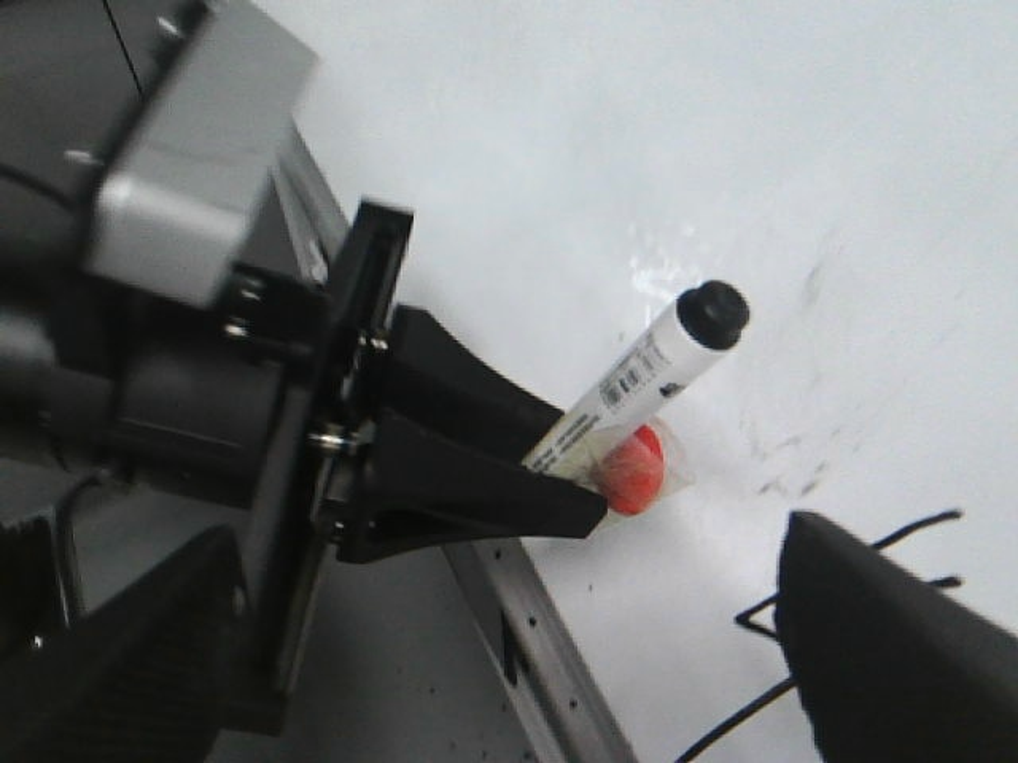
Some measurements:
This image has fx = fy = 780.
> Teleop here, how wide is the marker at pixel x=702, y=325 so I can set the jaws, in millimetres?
15 mm.
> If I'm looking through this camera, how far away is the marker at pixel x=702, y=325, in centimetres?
15.9 cm.
